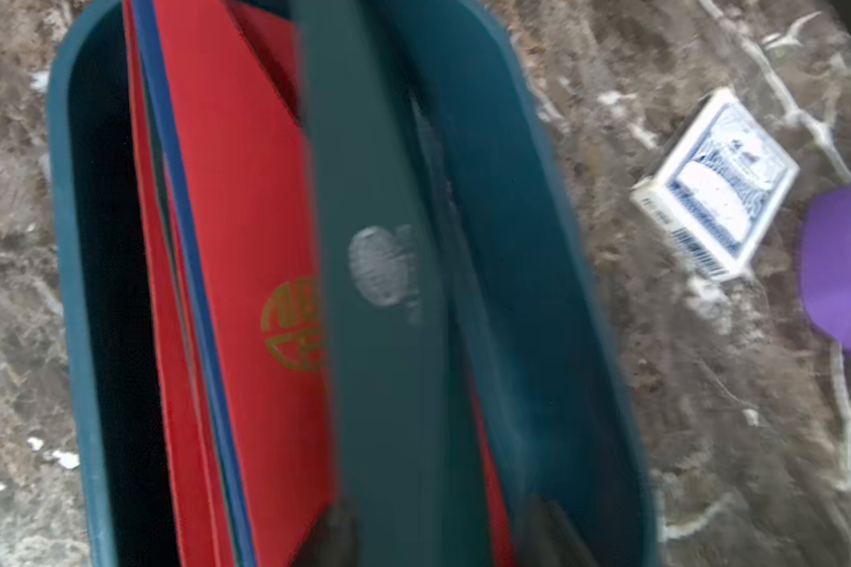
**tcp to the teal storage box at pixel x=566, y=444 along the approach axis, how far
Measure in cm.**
8.9 centimetres

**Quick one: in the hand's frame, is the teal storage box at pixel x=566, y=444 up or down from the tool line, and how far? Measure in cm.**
Down by 8.2 centimetres

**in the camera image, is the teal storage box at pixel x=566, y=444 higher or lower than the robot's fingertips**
Higher

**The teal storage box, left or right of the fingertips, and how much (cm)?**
Right by 5.7 centimetres

